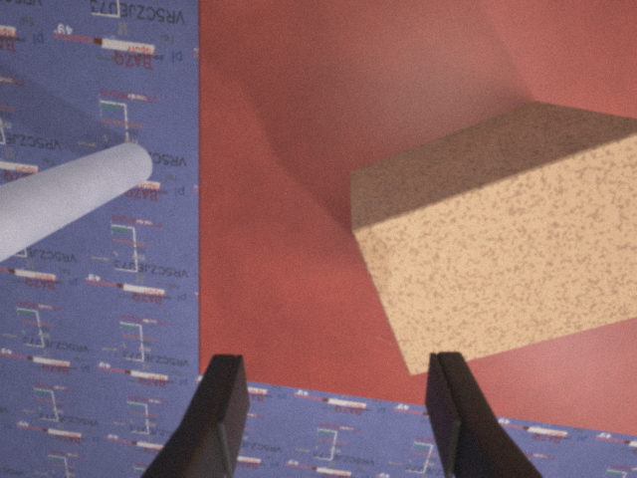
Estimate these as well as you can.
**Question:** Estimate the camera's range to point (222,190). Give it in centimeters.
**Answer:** 25.2 centimeters

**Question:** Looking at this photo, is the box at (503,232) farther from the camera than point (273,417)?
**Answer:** no

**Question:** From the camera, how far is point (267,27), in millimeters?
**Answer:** 214 millimeters

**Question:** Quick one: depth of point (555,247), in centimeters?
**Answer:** 15.0 centimeters

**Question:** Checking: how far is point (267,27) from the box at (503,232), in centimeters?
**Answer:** 16.0 centimeters

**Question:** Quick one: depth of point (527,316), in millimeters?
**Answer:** 162 millimeters

